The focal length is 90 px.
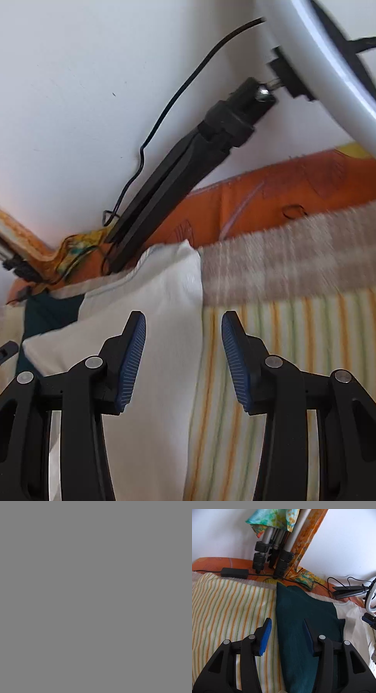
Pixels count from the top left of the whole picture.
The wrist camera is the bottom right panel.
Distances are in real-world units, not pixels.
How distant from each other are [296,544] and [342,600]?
22.6 centimetres

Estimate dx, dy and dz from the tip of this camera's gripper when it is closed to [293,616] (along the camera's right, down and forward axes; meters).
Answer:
(0.013, -0.007, 0.007)

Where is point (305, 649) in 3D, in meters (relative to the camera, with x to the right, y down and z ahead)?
(0.033, 0.074, 0.114)

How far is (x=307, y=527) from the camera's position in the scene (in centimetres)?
11.3

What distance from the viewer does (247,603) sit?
131 mm

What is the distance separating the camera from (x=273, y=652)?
0.342 feet

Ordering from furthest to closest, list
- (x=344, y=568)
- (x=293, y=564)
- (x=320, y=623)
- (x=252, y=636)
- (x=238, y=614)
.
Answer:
(x=344, y=568) > (x=293, y=564) > (x=320, y=623) > (x=238, y=614) > (x=252, y=636)

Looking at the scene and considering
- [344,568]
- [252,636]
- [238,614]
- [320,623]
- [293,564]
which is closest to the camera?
[252,636]

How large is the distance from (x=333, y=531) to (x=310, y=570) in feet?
0.458

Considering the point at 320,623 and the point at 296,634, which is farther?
the point at 320,623

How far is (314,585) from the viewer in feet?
0.744

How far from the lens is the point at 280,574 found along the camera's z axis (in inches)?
7.17

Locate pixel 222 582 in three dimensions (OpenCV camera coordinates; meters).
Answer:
(-0.115, -0.034, 0.130)

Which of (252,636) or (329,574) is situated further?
(329,574)

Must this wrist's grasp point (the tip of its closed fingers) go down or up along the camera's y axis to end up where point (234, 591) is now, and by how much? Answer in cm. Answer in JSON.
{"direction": "up", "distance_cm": 4.8}

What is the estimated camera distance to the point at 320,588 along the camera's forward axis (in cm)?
23.1

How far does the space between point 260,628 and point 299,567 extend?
19.5 cm

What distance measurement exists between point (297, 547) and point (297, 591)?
0.088 metres

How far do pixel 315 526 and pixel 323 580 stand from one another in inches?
7.24

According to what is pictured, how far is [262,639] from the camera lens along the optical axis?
0.242 feet

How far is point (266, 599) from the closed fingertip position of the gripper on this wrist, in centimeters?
5.0

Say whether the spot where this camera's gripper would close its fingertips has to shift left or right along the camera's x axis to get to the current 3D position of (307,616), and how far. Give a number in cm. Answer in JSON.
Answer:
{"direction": "right", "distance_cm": 3.7}

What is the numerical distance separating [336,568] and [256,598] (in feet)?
0.819

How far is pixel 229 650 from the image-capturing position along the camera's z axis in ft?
0.181

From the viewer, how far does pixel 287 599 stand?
5.97 inches

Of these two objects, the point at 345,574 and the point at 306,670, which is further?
the point at 345,574

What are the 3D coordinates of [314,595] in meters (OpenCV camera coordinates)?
(0.074, -0.012, 0.199)
